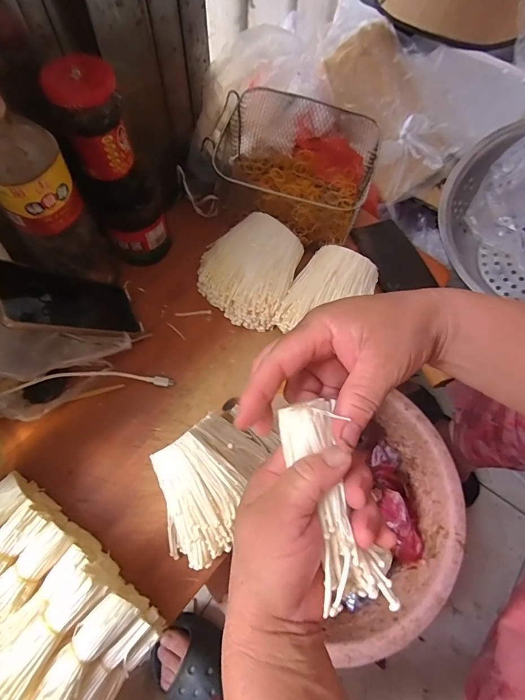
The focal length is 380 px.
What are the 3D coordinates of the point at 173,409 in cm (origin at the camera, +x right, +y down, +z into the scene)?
(-11.1, 7.4, 47.5)

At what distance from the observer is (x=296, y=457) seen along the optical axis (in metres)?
0.239

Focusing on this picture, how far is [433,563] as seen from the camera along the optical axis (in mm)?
532

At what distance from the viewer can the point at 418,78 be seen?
68.1cm

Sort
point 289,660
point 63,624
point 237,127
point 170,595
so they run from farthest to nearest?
point 237,127 → point 170,595 → point 63,624 → point 289,660

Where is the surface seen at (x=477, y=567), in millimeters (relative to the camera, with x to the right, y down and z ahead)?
(382, 386, 680)

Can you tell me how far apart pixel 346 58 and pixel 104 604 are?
0.841 metres

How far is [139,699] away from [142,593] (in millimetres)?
299

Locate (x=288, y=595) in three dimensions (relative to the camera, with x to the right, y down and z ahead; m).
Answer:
(0.014, 0.131, 0.204)

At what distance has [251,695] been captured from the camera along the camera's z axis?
0.193m

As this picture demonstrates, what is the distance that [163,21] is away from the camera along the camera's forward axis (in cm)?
42.7

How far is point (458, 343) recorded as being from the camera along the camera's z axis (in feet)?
0.860

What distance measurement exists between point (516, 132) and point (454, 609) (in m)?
0.790

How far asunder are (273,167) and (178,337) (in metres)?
0.314

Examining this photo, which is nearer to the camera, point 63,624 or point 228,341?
point 63,624

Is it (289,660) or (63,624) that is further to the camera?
(63,624)

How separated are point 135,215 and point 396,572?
2.069ft

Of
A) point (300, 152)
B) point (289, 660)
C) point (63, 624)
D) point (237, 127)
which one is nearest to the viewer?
point (289, 660)

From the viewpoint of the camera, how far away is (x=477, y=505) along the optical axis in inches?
28.58

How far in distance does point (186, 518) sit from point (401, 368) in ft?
0.884

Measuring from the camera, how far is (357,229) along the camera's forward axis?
1.950ft

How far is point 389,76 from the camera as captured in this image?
26.64 inches

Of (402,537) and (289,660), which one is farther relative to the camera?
(402,537)
